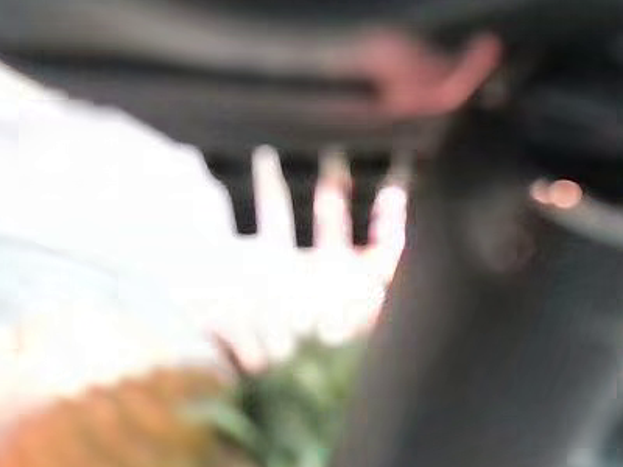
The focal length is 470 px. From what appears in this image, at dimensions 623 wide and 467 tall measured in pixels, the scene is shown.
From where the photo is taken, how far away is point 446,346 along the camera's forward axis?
6.0 centimetres

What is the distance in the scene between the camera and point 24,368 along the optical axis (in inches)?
8.40

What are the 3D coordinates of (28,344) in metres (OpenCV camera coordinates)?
(-0.130, 0.052, 0.223)

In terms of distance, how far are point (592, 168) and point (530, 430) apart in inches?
1.35

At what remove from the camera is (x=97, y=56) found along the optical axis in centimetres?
7.2

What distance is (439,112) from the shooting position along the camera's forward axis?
7.3 centimetres

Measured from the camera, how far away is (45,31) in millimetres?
69

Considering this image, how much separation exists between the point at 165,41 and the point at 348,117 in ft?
0.093

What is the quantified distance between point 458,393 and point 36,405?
200mm

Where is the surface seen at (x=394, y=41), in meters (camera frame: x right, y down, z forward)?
(0.011, -0.024, 0.062)

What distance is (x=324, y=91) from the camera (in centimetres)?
7.3

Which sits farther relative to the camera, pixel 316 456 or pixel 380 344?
pixel 316 456

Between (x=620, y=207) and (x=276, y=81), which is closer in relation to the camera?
(x=620, y=207)

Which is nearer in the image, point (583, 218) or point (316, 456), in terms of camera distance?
point (583, 218)

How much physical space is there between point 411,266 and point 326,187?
0.064 m

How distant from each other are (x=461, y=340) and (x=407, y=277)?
0.45 inches

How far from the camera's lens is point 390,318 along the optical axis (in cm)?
6.8

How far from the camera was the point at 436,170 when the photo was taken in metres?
0.063

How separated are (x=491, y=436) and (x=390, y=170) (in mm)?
63

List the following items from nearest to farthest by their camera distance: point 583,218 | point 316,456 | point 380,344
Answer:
1. point 583,218
2. point 380,344
3. point 316,456

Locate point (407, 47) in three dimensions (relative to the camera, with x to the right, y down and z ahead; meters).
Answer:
(0.012, -0.023, 0.063)

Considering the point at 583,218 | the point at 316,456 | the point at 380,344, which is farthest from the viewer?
the point at 316,456

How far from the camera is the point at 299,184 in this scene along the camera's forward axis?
4.54 inches
